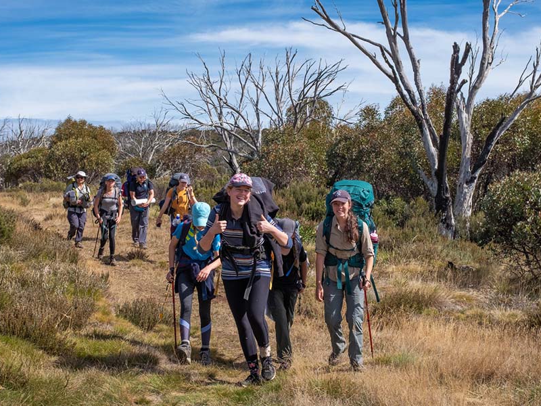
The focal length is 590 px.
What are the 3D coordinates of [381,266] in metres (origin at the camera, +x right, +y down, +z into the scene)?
(2.06, 1.18, 10.97)

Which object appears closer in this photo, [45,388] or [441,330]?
[45,388]

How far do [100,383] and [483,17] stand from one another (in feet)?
51.9

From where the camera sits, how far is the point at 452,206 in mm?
18800

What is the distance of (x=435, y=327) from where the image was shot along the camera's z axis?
680cm

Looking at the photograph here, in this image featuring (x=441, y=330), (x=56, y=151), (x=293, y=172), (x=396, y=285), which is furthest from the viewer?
(x=56, y=151)

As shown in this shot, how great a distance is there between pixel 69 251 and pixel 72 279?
2.45 m

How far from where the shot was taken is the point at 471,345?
227 inches

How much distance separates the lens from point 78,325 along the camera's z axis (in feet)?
21.7

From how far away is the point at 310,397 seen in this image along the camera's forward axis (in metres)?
4.42

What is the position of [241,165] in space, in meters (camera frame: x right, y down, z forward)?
(-1.61, -2.05, 32.39)

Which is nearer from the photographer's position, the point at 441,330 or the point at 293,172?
the point at 441,330

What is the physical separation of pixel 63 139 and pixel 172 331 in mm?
37810

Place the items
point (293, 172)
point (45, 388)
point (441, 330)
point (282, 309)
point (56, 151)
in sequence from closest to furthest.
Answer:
point (45, 388) < point (282, 309) < point (441, 330) < point (293, 172) < point (56, 151)

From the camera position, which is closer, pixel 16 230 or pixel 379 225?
pixel 16 230

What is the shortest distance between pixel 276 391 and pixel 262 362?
0.34 meters

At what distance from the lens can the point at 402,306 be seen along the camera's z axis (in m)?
8.01

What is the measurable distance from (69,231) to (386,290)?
7.04 metres

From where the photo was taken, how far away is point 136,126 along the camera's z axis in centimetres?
7608

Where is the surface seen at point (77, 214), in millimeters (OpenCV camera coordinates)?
(-4010, 232, 12243)

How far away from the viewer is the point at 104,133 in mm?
43803

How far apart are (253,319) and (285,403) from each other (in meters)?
0.76

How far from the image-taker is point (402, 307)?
26.2 feet
